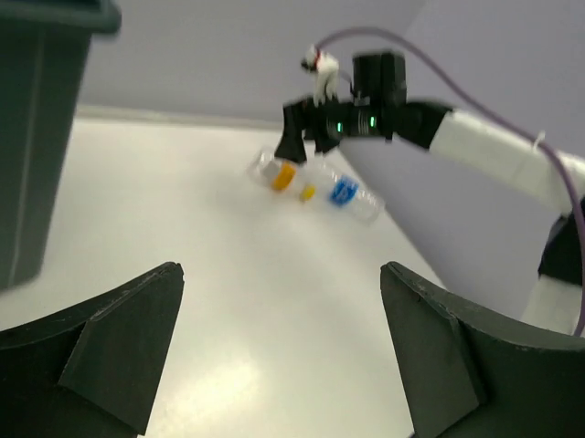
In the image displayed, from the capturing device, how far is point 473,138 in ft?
1.410

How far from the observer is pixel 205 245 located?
57.7 centimetres

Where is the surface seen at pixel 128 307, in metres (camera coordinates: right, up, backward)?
(-0.047, -0.023, -0.099)

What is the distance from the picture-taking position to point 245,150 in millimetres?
796

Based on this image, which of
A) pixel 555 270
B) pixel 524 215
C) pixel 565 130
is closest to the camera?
pixel 555 270

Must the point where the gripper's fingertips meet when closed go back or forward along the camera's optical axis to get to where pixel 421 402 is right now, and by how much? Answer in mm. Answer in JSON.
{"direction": "back", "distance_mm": 49}

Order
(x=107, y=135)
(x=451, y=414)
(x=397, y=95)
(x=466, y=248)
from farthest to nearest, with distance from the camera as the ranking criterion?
(x=466, y=248) > (x=107, y=135) > (x=397, y=95) > (x=451, y=414)

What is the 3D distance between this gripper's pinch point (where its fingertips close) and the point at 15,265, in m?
0.348

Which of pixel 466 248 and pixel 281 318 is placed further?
pixel 466 248

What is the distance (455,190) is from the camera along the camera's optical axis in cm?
84.8

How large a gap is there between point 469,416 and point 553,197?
0.420 meters

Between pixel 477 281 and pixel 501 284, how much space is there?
0.051m

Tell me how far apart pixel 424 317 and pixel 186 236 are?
0.516 m

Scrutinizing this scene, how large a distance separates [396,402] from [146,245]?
459 mm

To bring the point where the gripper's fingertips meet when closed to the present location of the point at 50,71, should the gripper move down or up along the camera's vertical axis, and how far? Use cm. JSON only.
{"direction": "up", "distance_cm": 11.1}

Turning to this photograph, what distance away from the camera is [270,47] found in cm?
74.7

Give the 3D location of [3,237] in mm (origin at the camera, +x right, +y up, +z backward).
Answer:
(-258, -12, -312)

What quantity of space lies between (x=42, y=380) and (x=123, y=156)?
2.025ft

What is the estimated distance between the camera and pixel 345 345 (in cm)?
58.8

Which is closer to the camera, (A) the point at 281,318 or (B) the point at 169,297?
(B) the point at 169,297

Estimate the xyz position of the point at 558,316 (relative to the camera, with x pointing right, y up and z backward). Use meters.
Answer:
(0.312, -0.109, -0.420)

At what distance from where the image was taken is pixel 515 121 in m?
0.740

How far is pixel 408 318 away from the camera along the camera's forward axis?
0.112m

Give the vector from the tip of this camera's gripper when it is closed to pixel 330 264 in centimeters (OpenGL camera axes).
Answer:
(7.4, -6.1, -54.6)

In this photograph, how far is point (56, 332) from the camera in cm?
7.3

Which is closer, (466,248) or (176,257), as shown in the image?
(176,257)

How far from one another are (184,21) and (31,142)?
0.467 m
